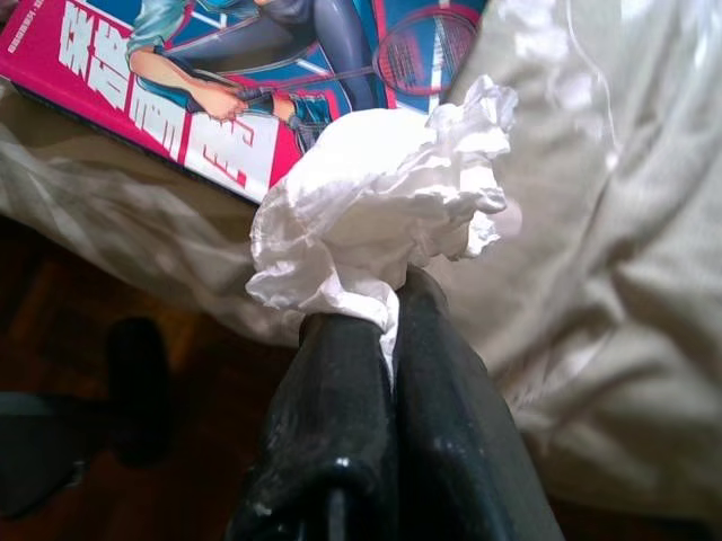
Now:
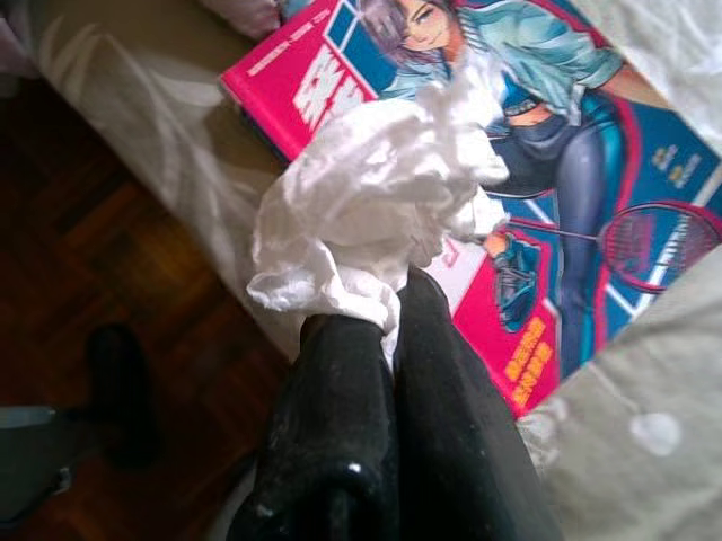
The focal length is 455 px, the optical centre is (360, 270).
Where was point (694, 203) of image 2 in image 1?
[441, 4]
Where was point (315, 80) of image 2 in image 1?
[71, 35]
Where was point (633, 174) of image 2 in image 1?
[380, 1]
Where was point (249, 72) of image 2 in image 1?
[9, 50]
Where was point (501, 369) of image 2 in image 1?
hidden
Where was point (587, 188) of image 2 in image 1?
[345, 30]
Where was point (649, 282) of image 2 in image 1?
[432, 86]
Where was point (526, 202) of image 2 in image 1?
[297, 62]
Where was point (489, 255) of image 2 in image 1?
[281, 121]
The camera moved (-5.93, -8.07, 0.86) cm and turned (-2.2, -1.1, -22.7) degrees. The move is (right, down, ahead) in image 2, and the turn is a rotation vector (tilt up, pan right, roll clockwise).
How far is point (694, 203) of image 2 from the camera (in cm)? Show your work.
Match in image 1: (441, 4)
Lens distortion: small
Without the rotation = (441, 4) rotated by (2.2, 1.1, 22.7) degrees = (554, 34)
Shift in y = 34 - 203 = -169 px
Pixels from centre = 34 - 270 = -236 px
Depth = (focal length * move down - pixels from centre * move ahead) / shift = (455 * (-8.07) - (-236) * 0.86) / (-169) = (-3671.85 - (-202.96)) / (-169) = -3468.89 / (-169) = 20.5 cm
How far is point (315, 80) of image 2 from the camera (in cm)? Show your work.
Match in image 1: (71, 35)
Lens distortion: small
Without the rotation = (71, 35) rotated by (2.2, 1.1, 22.7) degrees = (193, -79)
Shift in y = -79 - 80 = -159 px
Pixels from centre = -79 - 270 = -349 px
Depth = (focal length * move down - pixels from centre * move ahead) / shift = (455 * (-8.07) - (-349) * 0.86) / (-159) = (-3671.85 - (-300.14)) / (-159) = -3371.71 / (-159) = 21.2 cm
